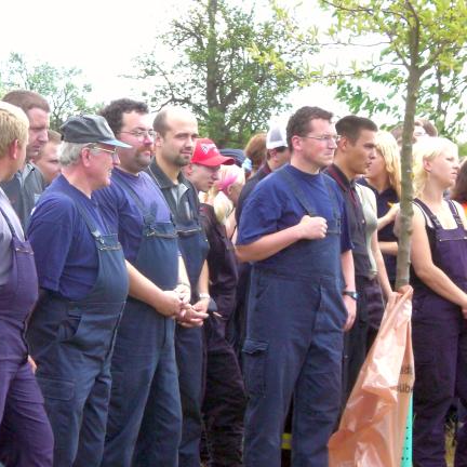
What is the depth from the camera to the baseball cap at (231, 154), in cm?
1240.0
